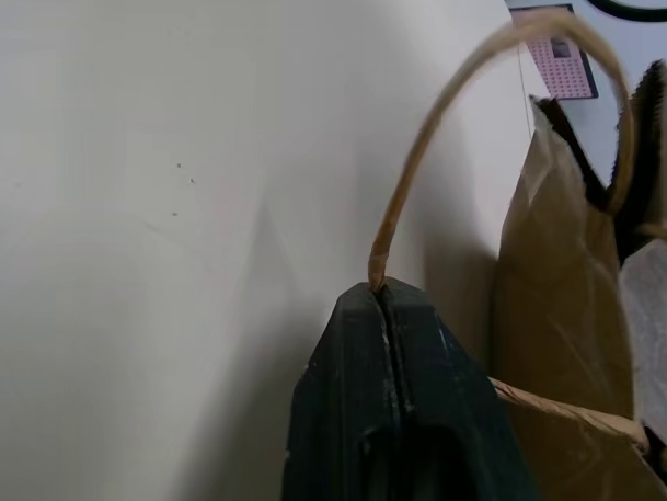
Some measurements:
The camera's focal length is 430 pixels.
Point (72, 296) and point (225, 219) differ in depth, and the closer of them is point (72, 296).
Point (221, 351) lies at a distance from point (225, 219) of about 3.0 centimeters.
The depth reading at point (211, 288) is 9.3 centimeters.
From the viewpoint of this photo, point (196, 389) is 8.3 centimeters away.
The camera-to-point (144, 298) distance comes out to 8.2 centimeters.
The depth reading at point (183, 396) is 8.1 centimeters.
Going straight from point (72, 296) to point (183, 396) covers 2.7 centimeters.
